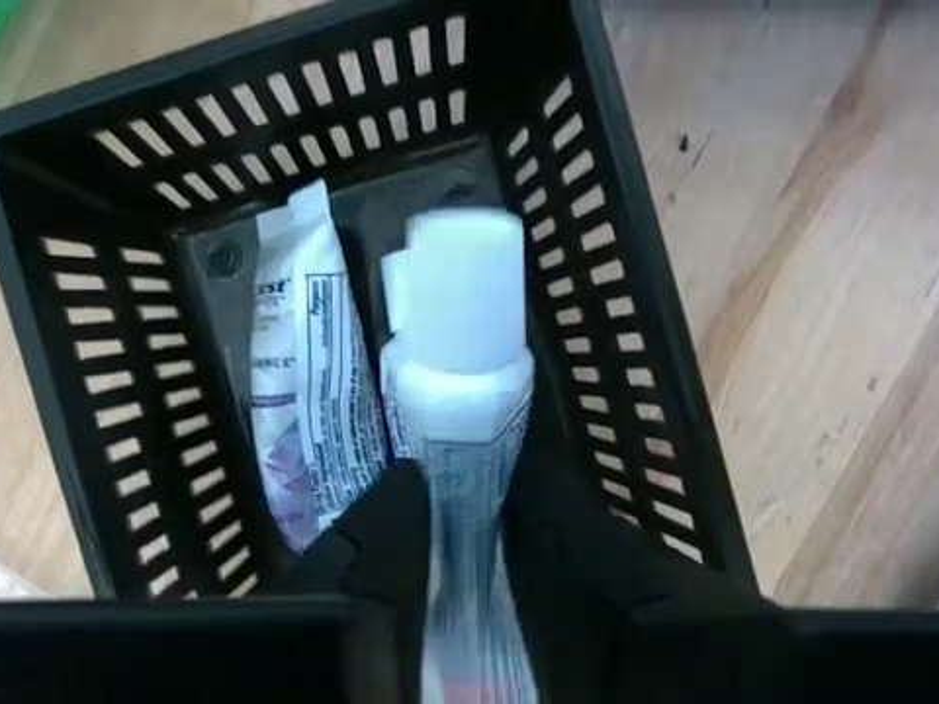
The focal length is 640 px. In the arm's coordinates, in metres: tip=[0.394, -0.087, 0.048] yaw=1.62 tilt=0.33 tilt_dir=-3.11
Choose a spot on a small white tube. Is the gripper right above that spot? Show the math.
Small white tube: at (466, 460)
Spot straight below the gripper: (460, 468)
Gap right in the image ≈ -0.001 m
Gap up in the image ≈ 0.005 m
Image right, in the arm's axes = (cos(yaw), sin(yaw)) = (cos(1.62), sin(1.62)) = (-0.049, 0.999)
Image up, in the arm's axes = (-sin(yaw), cos(yaw)) = (-0.999, -0.049)
Move = gap right × image right + gap up × image up = -0.001 × (-0.049, 0.999) + 0.005 × (-0.999, -0.049) = (-0.005, -0.001) m
Target = tip + move = (0.394, -0.087) + (-0.005, -0.001) = (0.389, -0.088) m
Distance to move = √((-0.005)² + (-0.001)²) = 0.005 m
Lined up (within 0.02 m)? 0.005 < 0.02, so yes
